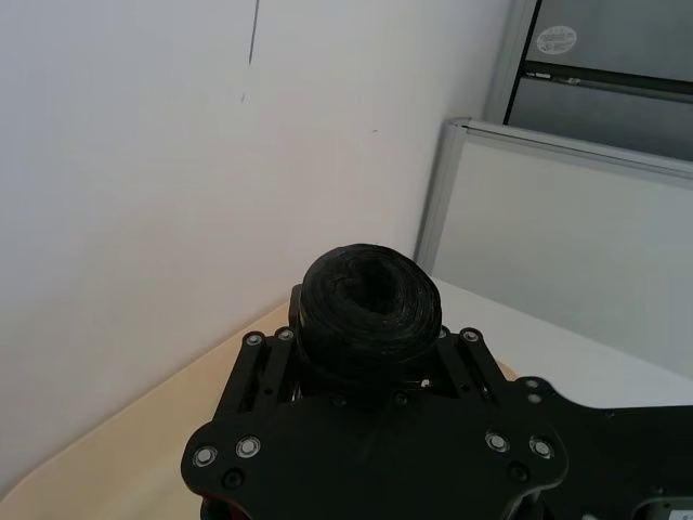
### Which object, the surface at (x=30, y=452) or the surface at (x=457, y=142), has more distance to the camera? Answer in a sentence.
Of the surface at (x=30, y=452) and the surface at (x=457, y=142), the camera is farther from the surface at (x=457, y=142).

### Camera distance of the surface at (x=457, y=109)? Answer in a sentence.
Relative to the camera, the surface at (x=457, y=109) sits at a depth of 27.6 inches.

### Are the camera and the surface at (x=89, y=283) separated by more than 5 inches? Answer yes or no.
Yes.

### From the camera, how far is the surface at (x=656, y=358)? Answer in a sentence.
The range from the camera to the surface at (x=656, y=358) is 27.0 inches.

